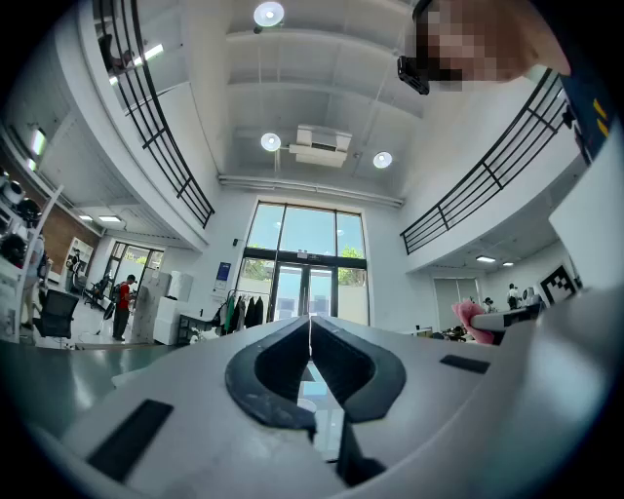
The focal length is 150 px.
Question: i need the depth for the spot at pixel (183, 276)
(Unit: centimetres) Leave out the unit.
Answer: 278.6

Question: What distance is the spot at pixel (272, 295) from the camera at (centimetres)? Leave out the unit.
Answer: 357.9

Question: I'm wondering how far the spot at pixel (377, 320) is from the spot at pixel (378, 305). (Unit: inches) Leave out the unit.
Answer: 15.3

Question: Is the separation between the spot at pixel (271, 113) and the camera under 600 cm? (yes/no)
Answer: Yes

